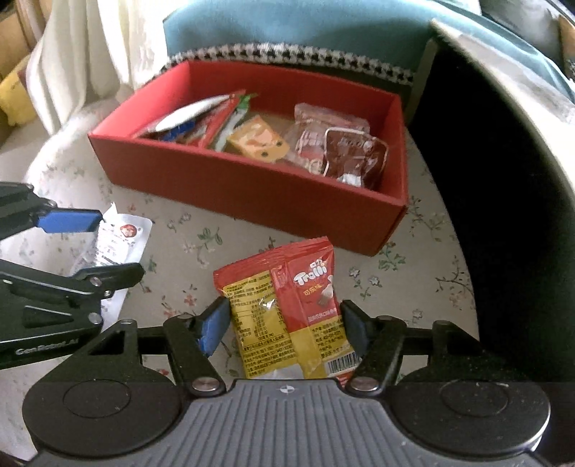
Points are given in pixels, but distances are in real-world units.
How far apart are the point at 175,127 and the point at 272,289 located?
0.668 ft

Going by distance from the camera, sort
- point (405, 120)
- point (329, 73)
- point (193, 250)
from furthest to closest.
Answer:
point (405, 120) > point (329, 73) > point (193, 250)

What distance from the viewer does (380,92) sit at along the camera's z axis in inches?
10.22

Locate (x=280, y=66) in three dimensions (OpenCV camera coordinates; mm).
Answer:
(-8, -212, 273)

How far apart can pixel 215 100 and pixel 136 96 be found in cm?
9.3

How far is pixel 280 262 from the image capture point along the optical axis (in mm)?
142

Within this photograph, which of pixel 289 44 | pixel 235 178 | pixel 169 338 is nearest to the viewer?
pixel 169 338

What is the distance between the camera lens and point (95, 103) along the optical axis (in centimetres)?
33.8

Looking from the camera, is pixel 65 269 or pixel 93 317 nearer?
pixel 93 317

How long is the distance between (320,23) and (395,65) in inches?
4.44

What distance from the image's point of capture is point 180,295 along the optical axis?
192mm

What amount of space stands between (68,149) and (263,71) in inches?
11.71

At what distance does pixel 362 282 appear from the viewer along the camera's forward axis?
0.204 m

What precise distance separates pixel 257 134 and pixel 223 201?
86mm

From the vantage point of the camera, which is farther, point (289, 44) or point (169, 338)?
point (289, 44)

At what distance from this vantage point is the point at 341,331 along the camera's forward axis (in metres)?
0.120

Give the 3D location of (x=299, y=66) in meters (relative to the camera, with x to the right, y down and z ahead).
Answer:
(0.014, -0.213, 0.275)

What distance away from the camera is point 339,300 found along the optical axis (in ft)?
0.644

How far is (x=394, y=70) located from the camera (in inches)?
10.99

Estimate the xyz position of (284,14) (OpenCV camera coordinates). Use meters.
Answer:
(-0.003, -0.268, 0.231)

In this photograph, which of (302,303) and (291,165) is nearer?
(302,303)

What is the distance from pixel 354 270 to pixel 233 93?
0.817 feet

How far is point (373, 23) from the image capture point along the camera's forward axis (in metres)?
0.231
